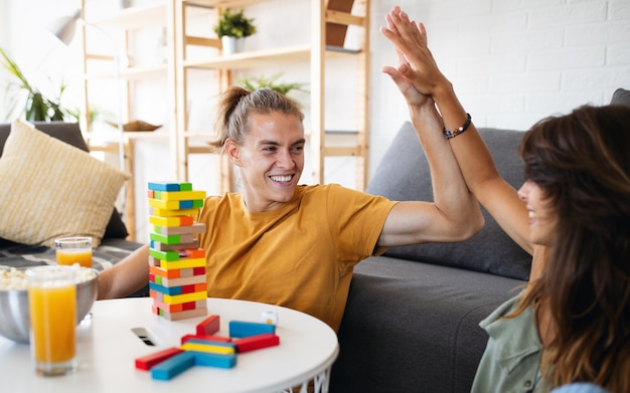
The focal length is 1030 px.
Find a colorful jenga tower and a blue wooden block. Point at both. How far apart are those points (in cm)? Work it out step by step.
Colorful jenga tower: pixel (176, 251), depth ≈ 165.2 cm
Blue wooden block: pixel (249, 329), depth ≈ 154.8 cm
Offset across the image ≈ 16.5 cm
Depth offset = 165.2 - 154.8 = 10.4 cm
Total distance = sqrt(offset across the image^2 + depth offset^2) = sqrt(16.5^2 + 10.4^2) = 19.5 cm
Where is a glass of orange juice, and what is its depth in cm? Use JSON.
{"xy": [52, 318], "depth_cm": 138.0}
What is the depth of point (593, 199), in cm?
136.2
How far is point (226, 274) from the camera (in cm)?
188.1
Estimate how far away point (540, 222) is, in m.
1.43
